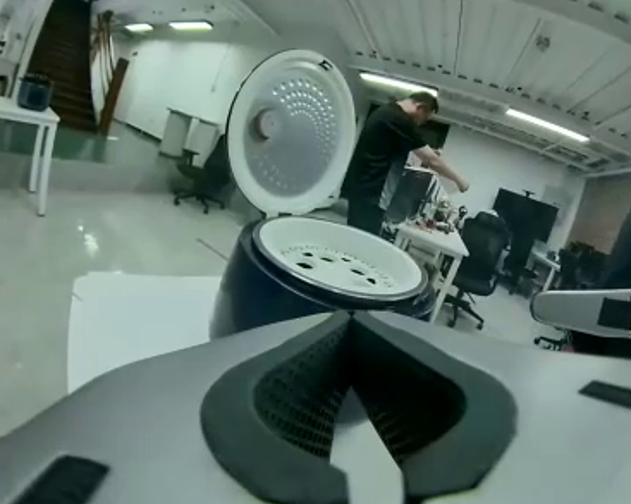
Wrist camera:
Point column 184, row 59 has a depth from the camera of 3.60 meters.
As far as I can tell, point column 184, row 79 is 3.68 meters from the camera.
In the depth comparison of point column 337, row 152 and point column 410, row 76, the closer one is point column 337, row 152.
From the viewpoint of this photo, point column 258, row 19 is 2.60 meters away.
Of point column 549, row 59 and point column 234, row 78, the one nearer the lens is point column 549, row 59.
The estimated distance from point column 234, row 78 to point column 410, row 76 is 2.71 meters.
